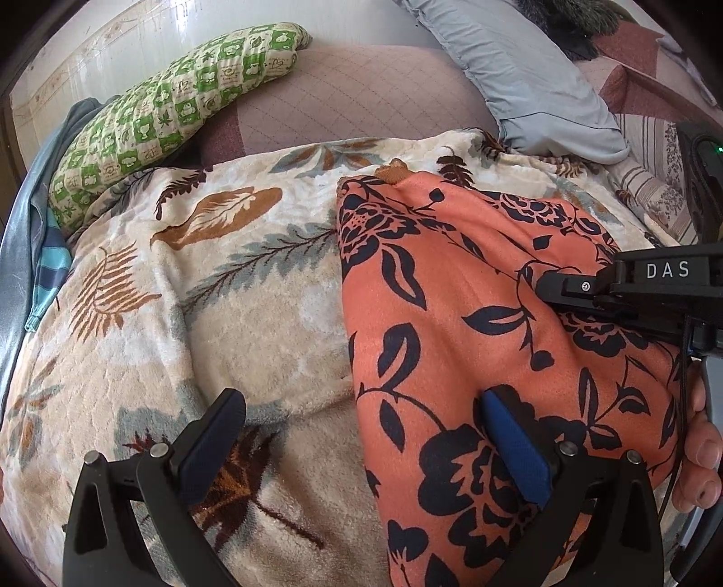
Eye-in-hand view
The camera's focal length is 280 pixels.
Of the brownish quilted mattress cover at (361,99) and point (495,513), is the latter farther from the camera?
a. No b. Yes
a.
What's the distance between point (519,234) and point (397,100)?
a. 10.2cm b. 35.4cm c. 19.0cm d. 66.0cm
b.
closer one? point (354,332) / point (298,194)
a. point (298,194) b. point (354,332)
b.
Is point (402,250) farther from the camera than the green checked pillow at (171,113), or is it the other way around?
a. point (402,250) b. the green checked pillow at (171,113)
b.
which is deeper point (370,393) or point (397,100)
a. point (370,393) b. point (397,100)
b.
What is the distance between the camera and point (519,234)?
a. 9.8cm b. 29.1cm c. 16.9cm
c.
